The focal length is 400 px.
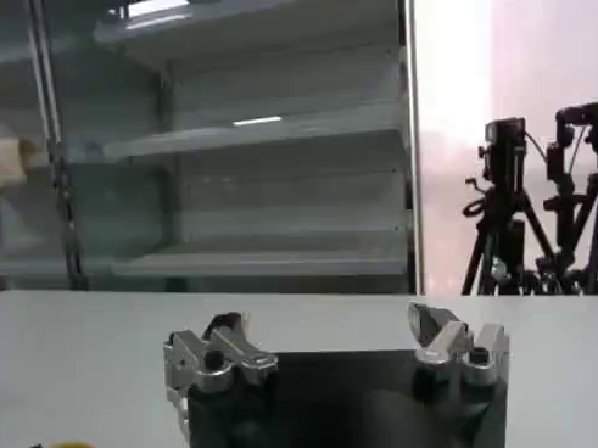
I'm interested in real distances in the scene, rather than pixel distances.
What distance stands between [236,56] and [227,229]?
62.7 cm

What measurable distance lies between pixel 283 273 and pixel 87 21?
95.7cm

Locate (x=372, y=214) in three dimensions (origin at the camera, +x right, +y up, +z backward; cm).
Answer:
(25.1, 3.1, -137.1)

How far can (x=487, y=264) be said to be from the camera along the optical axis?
39.97 inches

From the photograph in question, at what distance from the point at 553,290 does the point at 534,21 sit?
0.94m

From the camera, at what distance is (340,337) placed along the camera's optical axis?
450 mm

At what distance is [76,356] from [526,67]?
154.4 centimetres

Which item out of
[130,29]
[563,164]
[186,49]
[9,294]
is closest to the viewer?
[9,294]

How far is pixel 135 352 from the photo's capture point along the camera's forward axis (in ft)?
1.53

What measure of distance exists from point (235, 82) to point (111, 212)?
0.63 meters

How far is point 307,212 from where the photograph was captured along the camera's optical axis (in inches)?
56.72

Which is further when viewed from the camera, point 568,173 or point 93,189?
point 93,189

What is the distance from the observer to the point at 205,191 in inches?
61.30

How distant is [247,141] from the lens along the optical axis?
108.6 centimetres

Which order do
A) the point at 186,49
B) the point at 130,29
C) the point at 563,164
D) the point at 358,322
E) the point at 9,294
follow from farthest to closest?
1. the point at 186,49
2. the point at 130,29
3. the point at 563,164
4. the point at 9,294
5. the point at 358,322

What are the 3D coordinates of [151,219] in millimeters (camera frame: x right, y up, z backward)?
(-532, 15, -1497)

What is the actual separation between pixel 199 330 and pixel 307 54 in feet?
3.78

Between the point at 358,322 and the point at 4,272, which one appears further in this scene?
the point at 4,272

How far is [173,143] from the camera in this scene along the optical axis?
1.16 m

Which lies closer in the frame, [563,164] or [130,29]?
[563,164]

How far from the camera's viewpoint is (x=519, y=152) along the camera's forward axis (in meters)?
0.90

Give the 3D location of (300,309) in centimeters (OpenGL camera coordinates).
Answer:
(0.2, -11.8, -55.5)

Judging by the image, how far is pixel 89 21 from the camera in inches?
49.34
